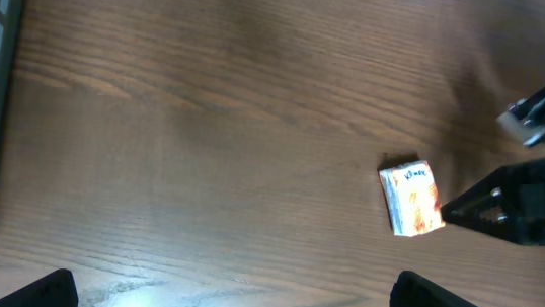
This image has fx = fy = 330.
From this vantage point, how far off is the small orange tissue packet? Roughly is fine.
345mm

How wide should I open the fingers to get around the small orange tissue packet? Roughly is fine.
52mm

What does the small orange tissue packet measure lengthwise? Roughly is fine.
74mm

